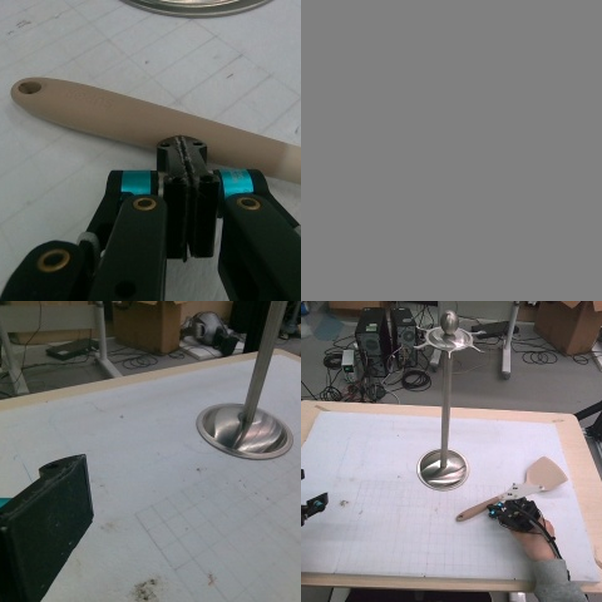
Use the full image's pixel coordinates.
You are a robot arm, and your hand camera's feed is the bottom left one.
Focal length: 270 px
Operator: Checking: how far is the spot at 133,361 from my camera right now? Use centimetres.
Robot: I'd estimate 225.0cm.
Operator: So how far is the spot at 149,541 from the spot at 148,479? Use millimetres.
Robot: My estimate is 82mm.
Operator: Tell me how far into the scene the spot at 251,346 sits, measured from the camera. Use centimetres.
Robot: Looks like 173.3cm.
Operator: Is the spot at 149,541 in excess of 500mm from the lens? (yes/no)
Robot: no
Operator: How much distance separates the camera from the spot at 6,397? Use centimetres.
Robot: 170.2cm from the camera.
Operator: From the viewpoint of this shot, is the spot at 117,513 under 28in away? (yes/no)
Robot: yes
